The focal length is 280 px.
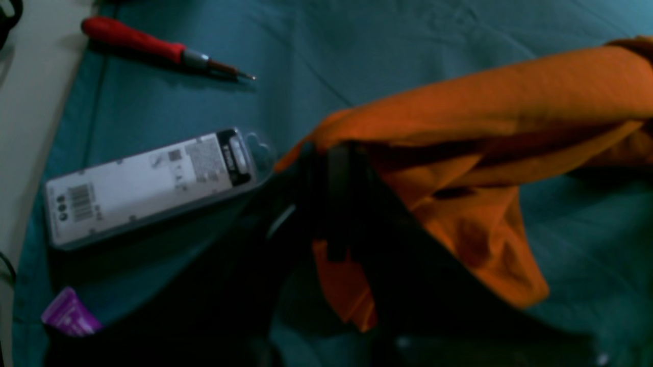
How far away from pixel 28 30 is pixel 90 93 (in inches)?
3.42

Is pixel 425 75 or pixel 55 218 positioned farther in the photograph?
pixel 425 75

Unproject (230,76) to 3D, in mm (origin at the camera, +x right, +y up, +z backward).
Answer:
(-81, 89, -221)

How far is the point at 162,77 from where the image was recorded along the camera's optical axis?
8.52 inches

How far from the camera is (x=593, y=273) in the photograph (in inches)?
7.91

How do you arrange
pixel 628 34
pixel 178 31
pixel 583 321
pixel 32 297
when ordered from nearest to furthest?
pixel 32 297, pixel 583 321, pixel 178 31, pixel 628 34

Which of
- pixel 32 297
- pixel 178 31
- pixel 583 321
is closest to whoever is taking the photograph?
pixel 32 297

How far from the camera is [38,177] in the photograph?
0.615ft

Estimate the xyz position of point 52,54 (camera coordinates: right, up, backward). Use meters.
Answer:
(-0.221, 0.105, -0.214)

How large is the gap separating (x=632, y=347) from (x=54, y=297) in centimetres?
38.4

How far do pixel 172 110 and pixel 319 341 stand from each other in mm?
196

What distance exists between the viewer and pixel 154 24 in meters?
0.229

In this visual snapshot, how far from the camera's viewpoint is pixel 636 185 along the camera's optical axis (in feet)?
0.737

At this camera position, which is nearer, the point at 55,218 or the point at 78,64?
the point at 55,218

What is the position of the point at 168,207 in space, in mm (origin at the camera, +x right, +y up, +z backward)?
(-103, -13, -174)

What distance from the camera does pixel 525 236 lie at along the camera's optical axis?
0.654ft

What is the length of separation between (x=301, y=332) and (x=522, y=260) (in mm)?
151

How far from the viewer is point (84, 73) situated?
0.210 metres

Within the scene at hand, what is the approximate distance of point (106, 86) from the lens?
0.209 meters

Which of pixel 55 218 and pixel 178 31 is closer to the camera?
pixel 55 218

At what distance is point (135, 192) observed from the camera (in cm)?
17.4

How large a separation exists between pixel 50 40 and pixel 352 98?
24.7cm

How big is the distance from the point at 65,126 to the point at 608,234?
0.415 m
